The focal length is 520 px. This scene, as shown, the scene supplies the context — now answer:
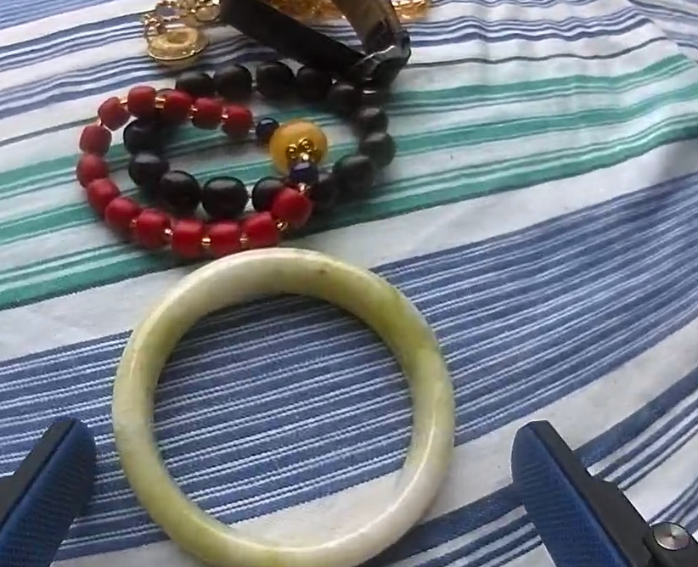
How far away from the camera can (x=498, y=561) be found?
0.360ft

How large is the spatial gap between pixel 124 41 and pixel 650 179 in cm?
20.9

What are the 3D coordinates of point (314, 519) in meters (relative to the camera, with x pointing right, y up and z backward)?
(-0.007, -0.053, -0.108)

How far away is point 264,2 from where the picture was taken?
0.15 meters

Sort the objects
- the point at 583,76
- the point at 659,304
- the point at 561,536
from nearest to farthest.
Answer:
1. the point at 561,536
2. the point at 659,304
3. the point at 583,76

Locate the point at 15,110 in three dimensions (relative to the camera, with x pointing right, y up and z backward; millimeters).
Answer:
(-113, 60, -146)

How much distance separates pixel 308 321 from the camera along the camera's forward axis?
130 millimetres

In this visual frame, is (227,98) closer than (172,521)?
No

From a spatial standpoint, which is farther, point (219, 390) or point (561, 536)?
point (219, 390)

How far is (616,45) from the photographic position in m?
0.23

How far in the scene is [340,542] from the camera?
0.327ft

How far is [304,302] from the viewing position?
0.436 feet

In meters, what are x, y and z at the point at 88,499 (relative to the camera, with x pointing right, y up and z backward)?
(-0.057, -0.049, -0.099)

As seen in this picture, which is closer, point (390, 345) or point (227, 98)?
point (390, 345)

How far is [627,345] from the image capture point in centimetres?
14.4

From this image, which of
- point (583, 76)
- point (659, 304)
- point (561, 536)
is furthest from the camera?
point (583, 76)

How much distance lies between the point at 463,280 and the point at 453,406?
0.135 ft

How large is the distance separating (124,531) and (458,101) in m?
0.17

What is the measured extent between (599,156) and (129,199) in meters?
0.17

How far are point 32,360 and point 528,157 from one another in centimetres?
16.7

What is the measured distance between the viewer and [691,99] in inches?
8.18

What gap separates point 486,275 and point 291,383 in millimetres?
64

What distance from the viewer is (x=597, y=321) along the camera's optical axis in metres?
0.15
